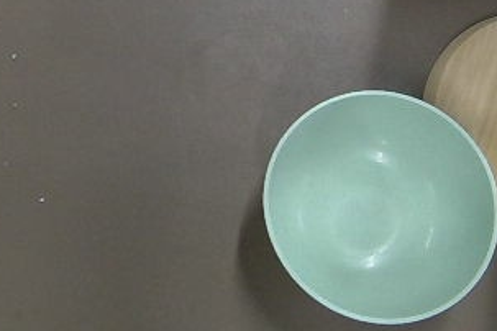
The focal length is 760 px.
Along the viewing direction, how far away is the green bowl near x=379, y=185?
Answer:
47.7 centimetres
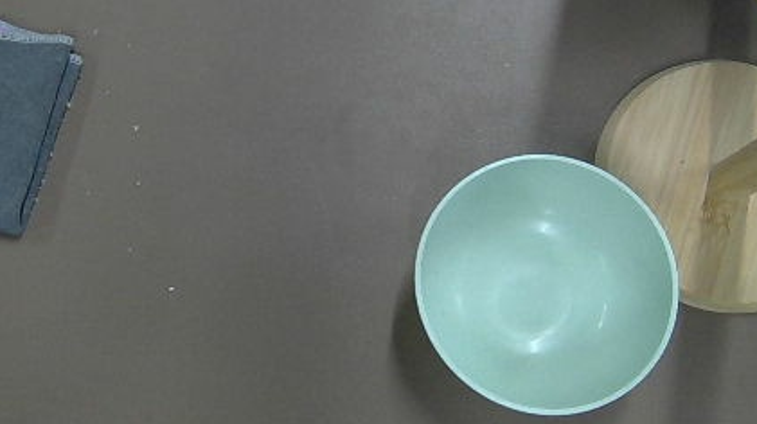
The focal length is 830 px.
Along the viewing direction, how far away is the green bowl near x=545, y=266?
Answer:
46.9 centimetres
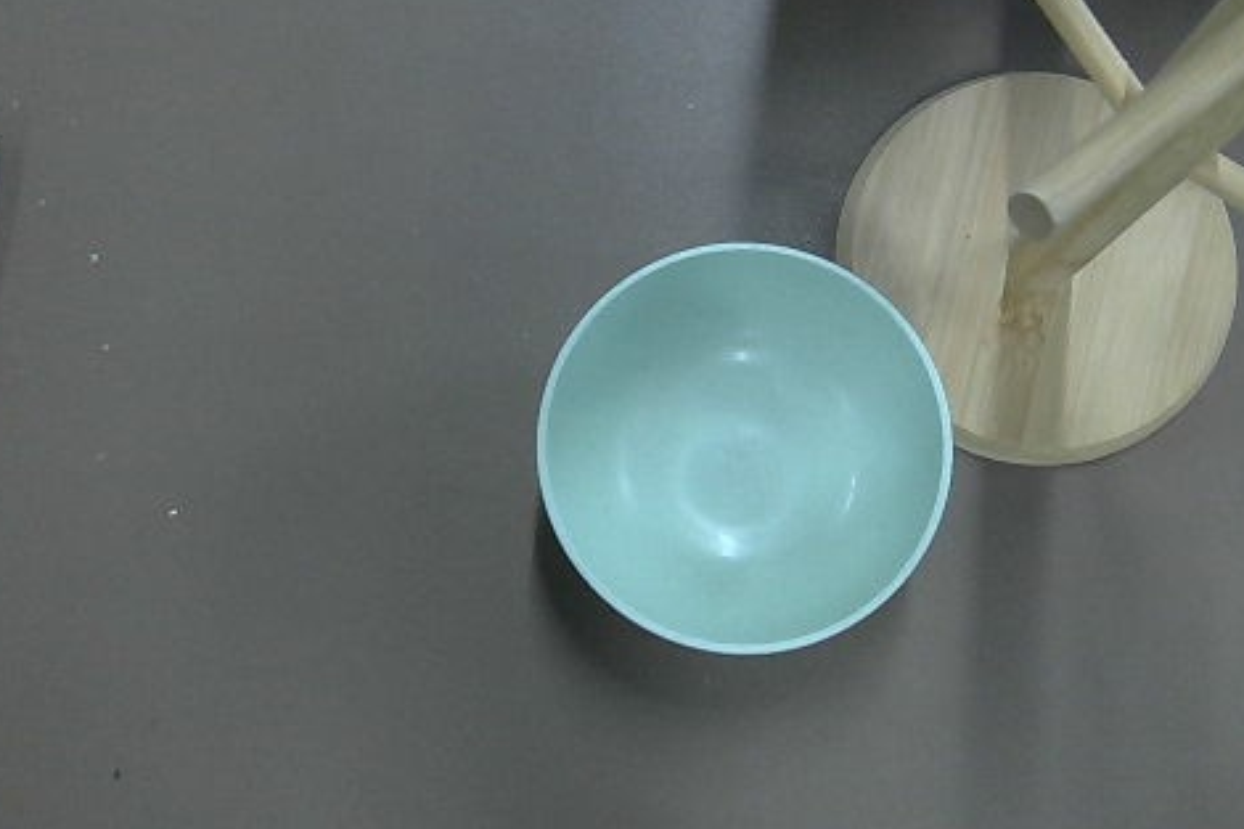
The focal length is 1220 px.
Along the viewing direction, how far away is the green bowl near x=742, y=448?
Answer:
43.8 centimetres
